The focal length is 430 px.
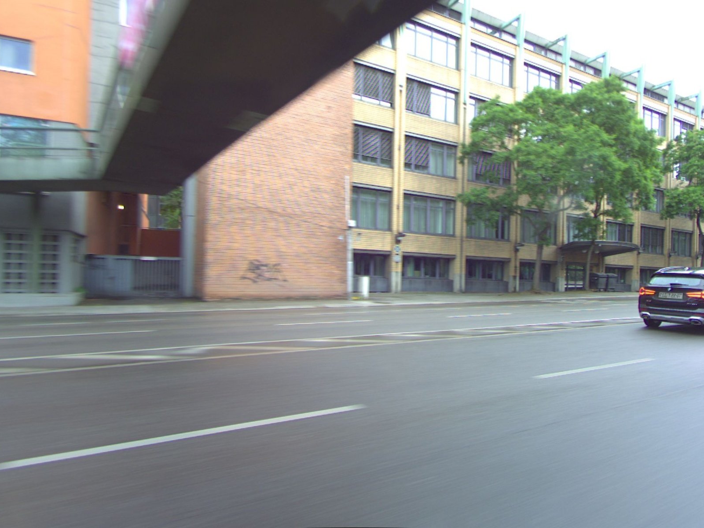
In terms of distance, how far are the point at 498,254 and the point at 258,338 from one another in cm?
3021

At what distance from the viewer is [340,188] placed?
23057mm

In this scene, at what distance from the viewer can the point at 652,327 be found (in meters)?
10.8

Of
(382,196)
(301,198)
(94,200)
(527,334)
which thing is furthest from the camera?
(382,196)

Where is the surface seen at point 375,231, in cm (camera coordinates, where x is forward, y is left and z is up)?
(2965, -158, 216)

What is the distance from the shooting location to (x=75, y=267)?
19849 mm

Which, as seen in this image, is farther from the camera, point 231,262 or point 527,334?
point 231,262

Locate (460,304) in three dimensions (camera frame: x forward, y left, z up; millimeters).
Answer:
(18823, -4760, -1691)

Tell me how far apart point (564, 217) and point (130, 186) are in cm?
3679

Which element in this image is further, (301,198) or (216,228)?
(301,198)

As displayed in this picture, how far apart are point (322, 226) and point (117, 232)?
1898 cm

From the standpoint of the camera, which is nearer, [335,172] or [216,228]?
[216,228]

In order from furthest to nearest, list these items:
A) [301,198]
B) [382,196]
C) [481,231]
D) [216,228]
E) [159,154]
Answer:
[481,231]
[382,196]
[301,198]
[216,228]
[159,154]

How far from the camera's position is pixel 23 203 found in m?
17.7

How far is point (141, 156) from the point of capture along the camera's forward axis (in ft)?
43.6

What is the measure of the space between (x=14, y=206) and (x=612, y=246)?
43.9 m

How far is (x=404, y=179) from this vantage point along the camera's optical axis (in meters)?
30.8

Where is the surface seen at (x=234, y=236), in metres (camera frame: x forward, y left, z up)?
(20.45, 5.51, 1.24)

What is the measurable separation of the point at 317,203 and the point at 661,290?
1559 cm

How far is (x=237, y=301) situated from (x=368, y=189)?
46.5ft

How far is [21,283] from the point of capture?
17.8 meters

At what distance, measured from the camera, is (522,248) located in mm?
36525

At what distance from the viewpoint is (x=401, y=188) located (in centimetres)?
3057
